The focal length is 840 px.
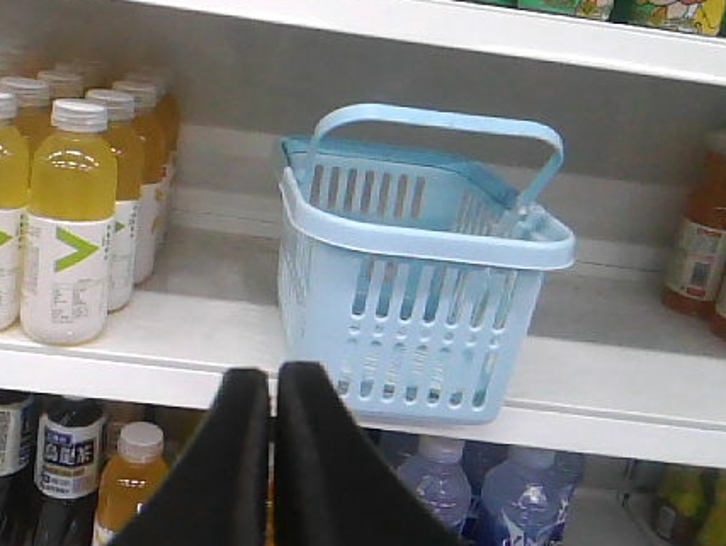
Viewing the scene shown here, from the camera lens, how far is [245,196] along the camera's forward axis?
94.7cm

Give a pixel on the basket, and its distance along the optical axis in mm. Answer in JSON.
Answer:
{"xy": [415, 267], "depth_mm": 566}

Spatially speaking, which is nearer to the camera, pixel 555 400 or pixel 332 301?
pixel 332 301

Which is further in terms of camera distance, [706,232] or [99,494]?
[706,232]

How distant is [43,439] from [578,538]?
0.632 m

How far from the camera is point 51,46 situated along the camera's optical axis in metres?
0.865

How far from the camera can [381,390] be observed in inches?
23.81

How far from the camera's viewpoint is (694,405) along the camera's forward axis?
745 mm

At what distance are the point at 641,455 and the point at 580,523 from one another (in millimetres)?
401

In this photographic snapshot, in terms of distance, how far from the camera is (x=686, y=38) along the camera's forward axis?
58.7cm

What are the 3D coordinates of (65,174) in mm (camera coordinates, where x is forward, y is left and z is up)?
(583, 213, 70)

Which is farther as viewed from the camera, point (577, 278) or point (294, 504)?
point (577, 278)

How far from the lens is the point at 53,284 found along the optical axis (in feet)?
1.971

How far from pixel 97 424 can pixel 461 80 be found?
52.7cm

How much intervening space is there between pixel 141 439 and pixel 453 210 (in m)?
0.350

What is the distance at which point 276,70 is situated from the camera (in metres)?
0.905

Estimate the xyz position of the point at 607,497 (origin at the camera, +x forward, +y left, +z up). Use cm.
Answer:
(113.9, -30.6, -28.3)

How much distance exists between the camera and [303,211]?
55.2 centimetres
